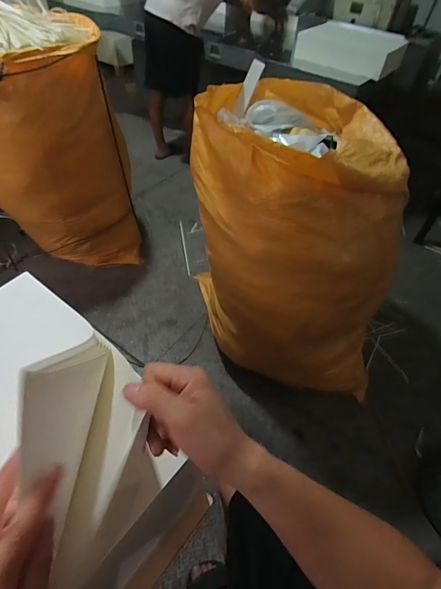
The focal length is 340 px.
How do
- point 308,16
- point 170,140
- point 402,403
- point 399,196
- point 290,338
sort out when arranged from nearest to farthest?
point 399,196 < point 290,338 < point 402,403 < point 308,16 < point 170,140

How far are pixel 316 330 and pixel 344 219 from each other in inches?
19.58

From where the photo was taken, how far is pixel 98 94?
1456mm

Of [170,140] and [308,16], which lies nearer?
[308,16]

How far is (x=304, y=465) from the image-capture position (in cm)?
130.8

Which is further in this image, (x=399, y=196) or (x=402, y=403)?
(x=402, y=403)

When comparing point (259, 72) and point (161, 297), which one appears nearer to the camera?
point (259, 72)

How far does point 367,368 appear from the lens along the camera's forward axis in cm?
162.0

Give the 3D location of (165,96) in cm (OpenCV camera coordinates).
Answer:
(-39.7, -141.8, 243.9)

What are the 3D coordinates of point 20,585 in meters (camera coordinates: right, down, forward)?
(-0.143, 0.209, 0.238)

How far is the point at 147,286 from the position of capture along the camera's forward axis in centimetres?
185.6

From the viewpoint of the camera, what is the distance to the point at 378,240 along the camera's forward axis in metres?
1.072

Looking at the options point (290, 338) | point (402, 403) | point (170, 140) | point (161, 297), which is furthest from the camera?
point (170, 140)

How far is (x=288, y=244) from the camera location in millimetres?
1055

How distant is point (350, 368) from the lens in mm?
1480

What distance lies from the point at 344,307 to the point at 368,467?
0.689m

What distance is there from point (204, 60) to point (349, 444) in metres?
2.358

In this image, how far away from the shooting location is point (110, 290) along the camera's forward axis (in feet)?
6.037

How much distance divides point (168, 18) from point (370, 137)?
5.129 feet

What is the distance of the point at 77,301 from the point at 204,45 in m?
1.776

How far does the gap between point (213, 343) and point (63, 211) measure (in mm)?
985

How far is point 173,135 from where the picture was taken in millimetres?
2632

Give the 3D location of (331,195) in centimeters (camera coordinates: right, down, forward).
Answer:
(30.5, -27.2, 92.9)
